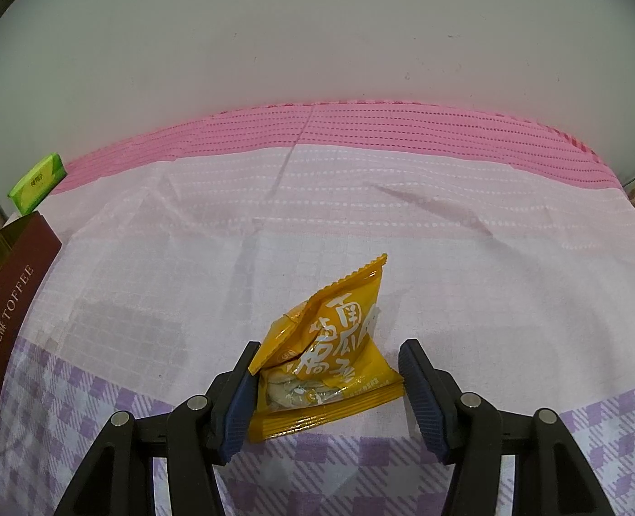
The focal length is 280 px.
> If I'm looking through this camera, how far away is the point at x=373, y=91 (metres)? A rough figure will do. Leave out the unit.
0.34
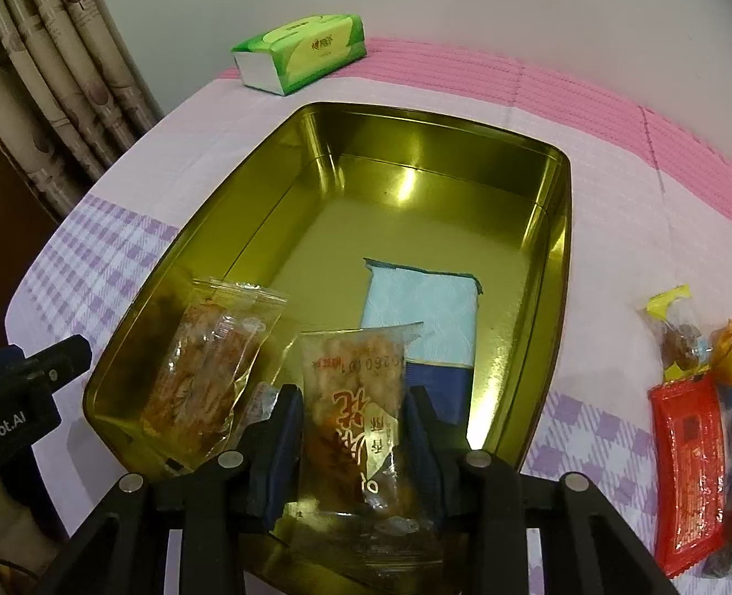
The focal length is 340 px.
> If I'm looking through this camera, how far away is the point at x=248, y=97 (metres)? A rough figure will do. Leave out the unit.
0.33
